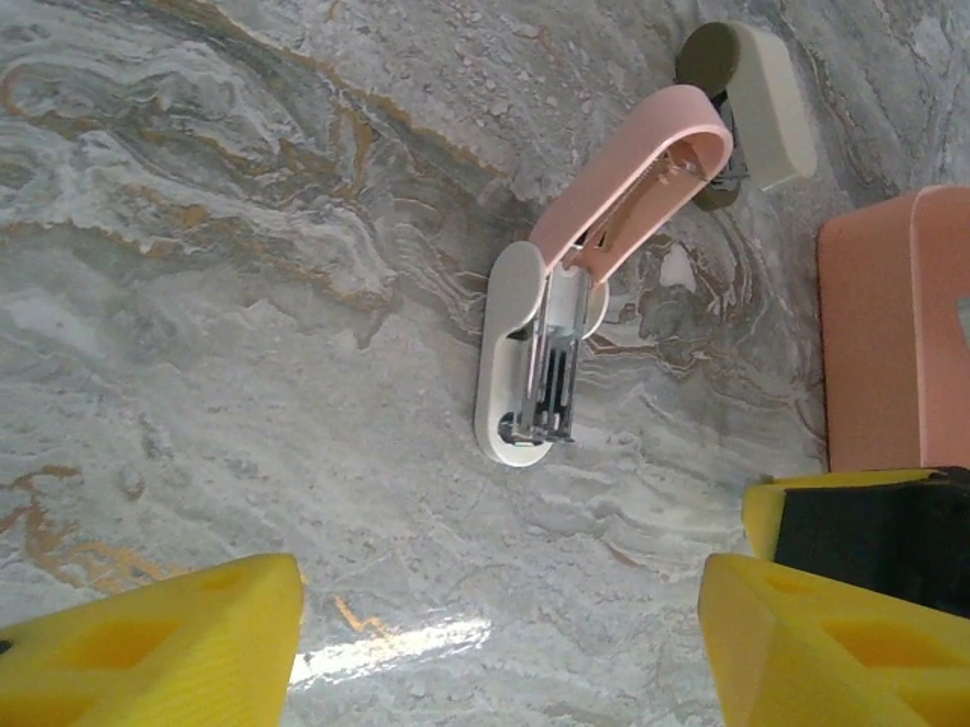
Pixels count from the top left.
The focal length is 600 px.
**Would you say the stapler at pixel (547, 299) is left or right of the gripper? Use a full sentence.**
From the hand's current position, the stapler at pixel (547, 299) is to the right.

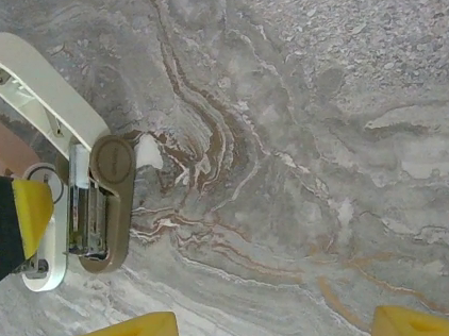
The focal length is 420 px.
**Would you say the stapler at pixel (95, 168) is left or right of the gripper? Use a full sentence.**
From the hand's current position, the stapler at pixel (95, 168) is to the left.

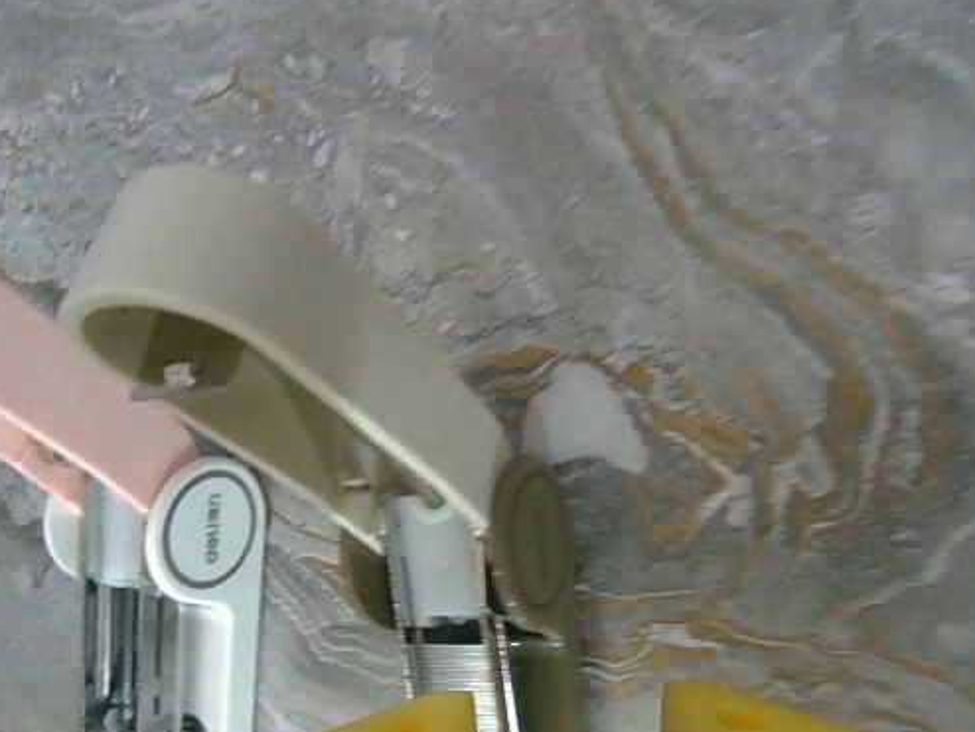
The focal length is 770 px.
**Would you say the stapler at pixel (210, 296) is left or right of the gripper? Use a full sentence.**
From the hand's current position, the stapler at pixel (210, 296) is to the left.

